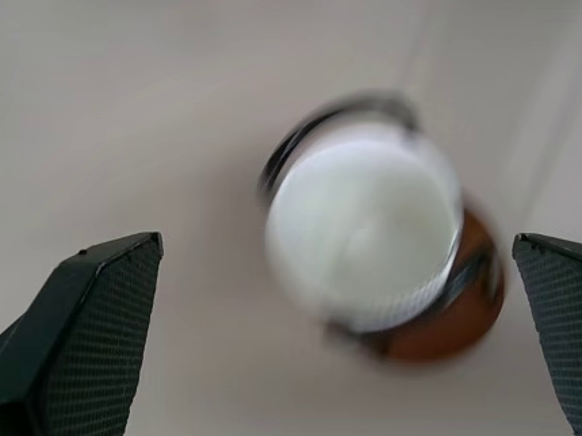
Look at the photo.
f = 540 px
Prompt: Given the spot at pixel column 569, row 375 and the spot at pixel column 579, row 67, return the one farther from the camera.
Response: the spot at pixel column 579, row 67

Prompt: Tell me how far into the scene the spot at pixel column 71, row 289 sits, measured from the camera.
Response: 7.0 centimeters

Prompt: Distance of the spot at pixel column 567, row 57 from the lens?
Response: 31.3 centimeters

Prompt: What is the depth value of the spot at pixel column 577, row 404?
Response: 8.5 centimeters

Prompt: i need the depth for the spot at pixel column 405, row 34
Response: 34.7 centimeters

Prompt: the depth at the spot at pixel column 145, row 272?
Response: 9.5 centimeters

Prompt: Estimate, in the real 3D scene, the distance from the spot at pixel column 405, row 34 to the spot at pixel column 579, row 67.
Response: 10.6 centimeters

